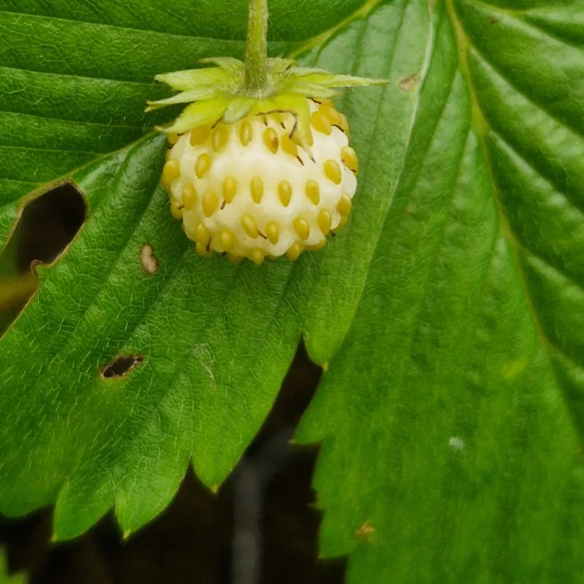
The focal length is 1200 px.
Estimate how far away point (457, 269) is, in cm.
10.0
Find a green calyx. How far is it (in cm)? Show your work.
Location: (235, 99)
Endpoints: (147, 103), (385, 81)
Span in the image = √((385 − 147)² + (103 − 81)²) = 239 px
Physical span ≈ 1.6 cm
Distance = focal length × physical span / span in the image = 1200 × 1.6 / 239 = 8.0 cm
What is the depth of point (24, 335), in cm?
8.9
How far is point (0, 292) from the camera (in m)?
0.106
